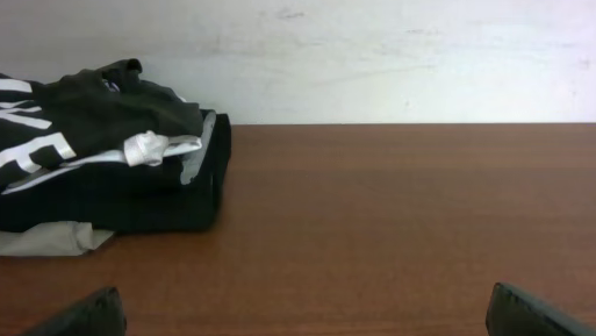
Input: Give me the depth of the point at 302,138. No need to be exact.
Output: 23 inches
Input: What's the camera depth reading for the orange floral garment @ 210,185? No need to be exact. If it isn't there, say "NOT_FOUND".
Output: NOT_FOUND
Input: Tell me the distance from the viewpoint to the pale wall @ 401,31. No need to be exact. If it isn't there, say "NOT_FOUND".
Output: 22 inches
